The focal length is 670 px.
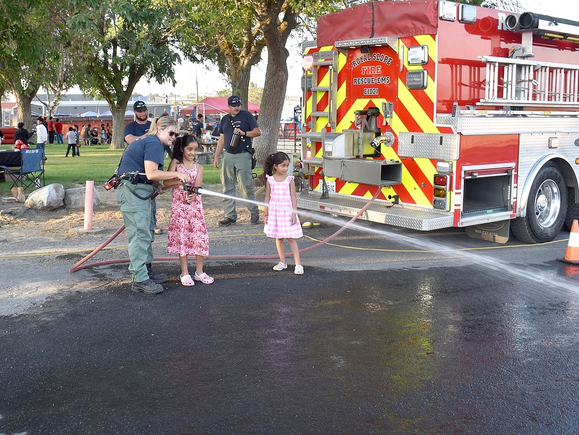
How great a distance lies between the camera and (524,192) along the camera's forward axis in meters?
8.21

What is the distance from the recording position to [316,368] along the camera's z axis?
449 cm

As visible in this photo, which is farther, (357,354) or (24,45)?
(24,45)

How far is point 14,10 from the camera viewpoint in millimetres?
9793

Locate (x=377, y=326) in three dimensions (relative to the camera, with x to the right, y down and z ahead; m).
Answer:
(0.71, 0.88, 5.39)

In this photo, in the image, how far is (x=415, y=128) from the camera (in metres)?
7.79

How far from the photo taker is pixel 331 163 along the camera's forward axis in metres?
8.54

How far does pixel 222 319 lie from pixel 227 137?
4.65m

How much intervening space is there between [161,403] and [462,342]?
7.69 ft

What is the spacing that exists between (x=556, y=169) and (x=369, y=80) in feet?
8.95

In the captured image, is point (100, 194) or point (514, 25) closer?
point (514, 25)

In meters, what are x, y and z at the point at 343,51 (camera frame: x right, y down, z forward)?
(0.71, -2.15, 8.65)

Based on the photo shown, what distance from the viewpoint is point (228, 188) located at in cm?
989

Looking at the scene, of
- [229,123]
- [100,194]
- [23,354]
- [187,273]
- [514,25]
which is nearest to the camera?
[23,354]

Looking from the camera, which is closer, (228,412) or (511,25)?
(228,412)

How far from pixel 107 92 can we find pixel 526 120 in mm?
27290

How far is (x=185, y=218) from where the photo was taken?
6425 mm

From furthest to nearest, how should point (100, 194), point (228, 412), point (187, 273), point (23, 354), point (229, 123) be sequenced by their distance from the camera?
point (100, 194) → point (229, 123) → point (187, 273) → point (23, 354) → point (228, 412)

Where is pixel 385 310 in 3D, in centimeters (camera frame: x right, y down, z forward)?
(83, 81, 582)

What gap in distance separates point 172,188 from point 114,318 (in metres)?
1.46

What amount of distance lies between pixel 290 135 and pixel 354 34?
37191mm

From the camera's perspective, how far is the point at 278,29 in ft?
53.4

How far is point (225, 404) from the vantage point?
12.9 feet
